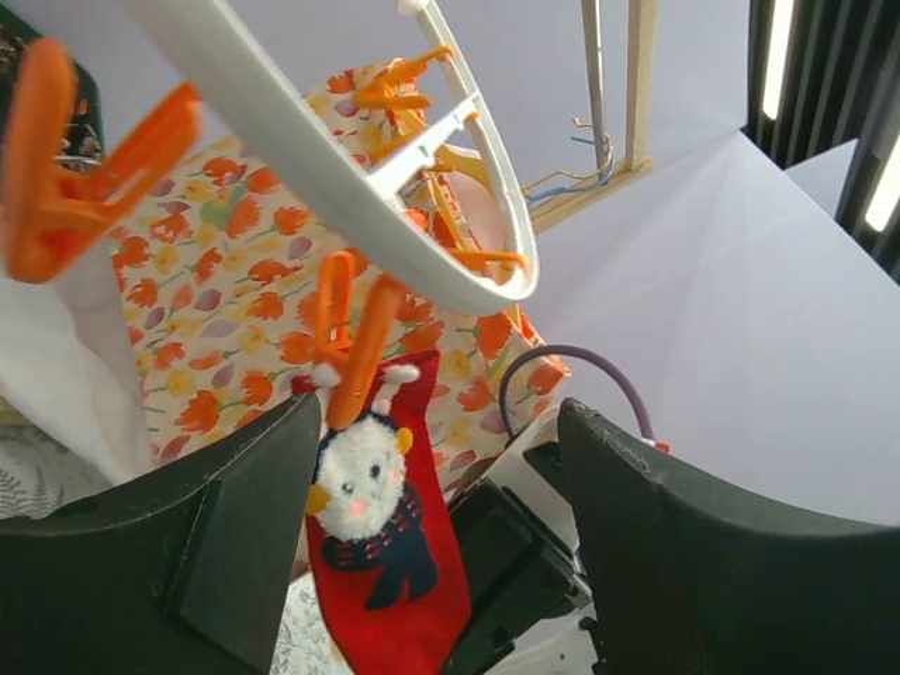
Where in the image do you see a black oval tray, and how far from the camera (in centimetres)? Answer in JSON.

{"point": null, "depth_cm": null}

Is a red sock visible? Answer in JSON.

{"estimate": true}

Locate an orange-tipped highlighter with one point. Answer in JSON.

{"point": null}

